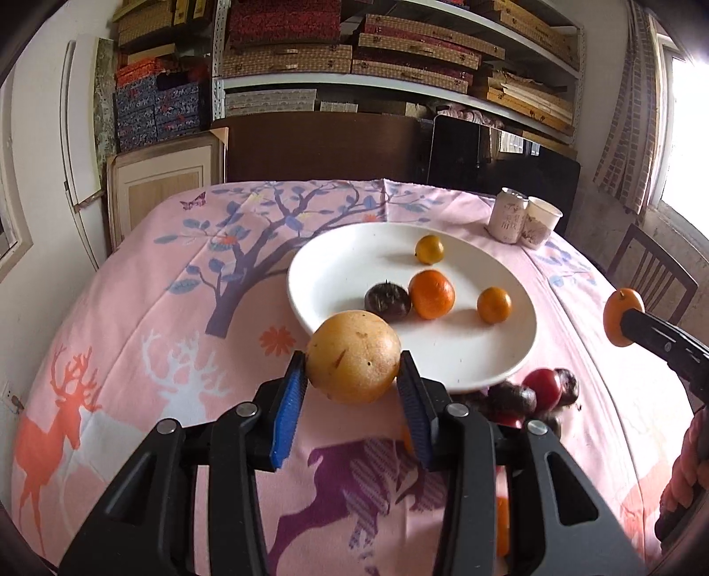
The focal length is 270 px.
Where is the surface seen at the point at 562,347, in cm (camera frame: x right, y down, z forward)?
(24.6, 6.5, 24.3)

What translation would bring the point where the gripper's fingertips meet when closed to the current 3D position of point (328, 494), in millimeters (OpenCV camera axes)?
(-14, 93, 6)

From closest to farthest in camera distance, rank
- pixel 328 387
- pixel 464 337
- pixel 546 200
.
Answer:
pixel 328 387
pixel 464 337
pixel 546 200

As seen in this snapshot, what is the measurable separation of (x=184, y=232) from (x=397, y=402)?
0.388 m

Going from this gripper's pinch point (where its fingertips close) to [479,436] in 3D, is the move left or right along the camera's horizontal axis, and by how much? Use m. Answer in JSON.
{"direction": "right", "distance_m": 0.036}

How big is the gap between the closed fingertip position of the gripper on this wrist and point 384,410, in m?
0.083

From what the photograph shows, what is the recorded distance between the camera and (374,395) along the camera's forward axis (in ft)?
0.342

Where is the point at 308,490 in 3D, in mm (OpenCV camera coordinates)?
(-27, 126, 138)

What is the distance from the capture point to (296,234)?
0.376 meters

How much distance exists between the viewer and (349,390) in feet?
0.331

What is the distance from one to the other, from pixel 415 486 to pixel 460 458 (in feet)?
0.403

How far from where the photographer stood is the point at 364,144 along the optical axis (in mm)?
1017

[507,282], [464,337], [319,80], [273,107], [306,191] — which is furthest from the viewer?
[273,107]

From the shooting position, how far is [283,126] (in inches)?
37.01

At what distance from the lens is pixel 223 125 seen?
0.890 metres

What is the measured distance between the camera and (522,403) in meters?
0.153

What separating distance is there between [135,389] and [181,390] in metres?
0.046

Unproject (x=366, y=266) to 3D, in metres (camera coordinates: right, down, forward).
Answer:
(0.018, -0.030, 0.320)

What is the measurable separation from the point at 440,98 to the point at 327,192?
0.975 m

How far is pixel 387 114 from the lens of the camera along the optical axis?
974mm

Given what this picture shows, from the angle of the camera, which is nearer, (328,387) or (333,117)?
(328,387)

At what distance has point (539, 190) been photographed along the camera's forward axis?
43.07 inches

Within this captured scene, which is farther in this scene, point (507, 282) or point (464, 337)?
point (507, 282)

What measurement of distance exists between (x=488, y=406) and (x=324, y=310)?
0.163 m

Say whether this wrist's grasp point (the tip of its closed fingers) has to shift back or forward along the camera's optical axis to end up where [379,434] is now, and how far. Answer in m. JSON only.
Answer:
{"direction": "forward", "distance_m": 0.043}

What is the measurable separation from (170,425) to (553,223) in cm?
54.4
